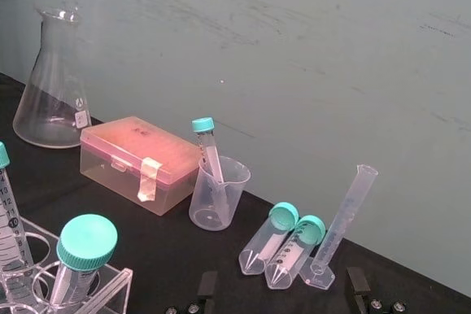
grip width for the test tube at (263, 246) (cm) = 3
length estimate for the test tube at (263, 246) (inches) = 3
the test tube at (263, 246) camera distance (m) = 0.33
